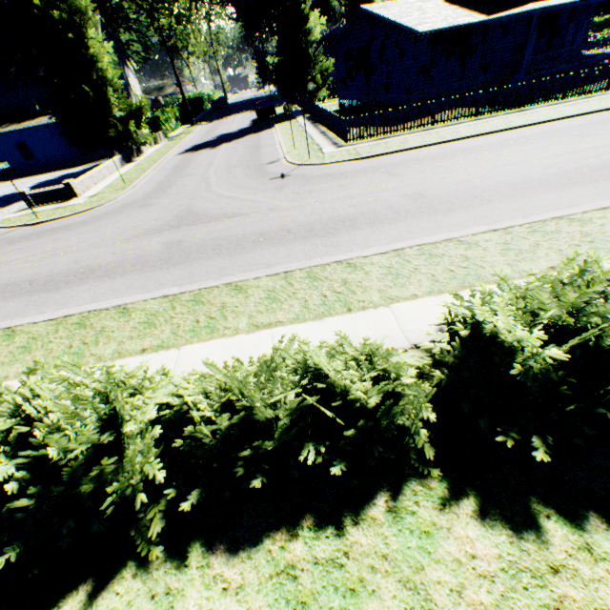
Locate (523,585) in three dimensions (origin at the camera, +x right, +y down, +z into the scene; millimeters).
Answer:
(1932, 2479, 2693)

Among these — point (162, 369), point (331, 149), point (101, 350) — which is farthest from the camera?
point (331, 149)

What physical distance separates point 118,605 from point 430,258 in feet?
23.6

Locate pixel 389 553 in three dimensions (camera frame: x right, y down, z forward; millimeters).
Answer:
(832, 2450, 3010)

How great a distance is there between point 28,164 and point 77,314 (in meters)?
32.6

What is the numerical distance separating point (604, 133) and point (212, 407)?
17.1m

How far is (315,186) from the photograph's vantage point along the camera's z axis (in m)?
12.3

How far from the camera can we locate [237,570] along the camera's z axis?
3090mm

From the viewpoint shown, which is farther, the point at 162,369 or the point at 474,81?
the point at 474,81

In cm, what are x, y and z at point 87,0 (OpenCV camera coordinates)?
(-1430, -2000, 2003)

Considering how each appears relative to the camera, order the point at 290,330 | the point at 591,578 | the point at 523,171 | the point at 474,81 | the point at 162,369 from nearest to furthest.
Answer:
the point at 591,578, the point at 162,369, the point at 290,330, the point at 523,171, the point at 474,81

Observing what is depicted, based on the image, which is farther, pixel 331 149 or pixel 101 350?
pixel 331 149

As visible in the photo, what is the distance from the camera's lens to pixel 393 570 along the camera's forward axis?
291 cm

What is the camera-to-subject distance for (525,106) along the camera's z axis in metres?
18.0

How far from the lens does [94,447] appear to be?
11.3 ft

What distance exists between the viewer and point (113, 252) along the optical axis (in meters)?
10.2

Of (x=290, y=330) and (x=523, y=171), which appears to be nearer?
(x=290, y=330)

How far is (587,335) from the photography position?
3.09 m

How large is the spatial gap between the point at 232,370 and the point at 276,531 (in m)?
1.83

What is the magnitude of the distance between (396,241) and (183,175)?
14.9 meters

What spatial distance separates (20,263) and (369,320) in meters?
12.5

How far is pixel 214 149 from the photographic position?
23.3m

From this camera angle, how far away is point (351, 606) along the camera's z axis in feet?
9.05
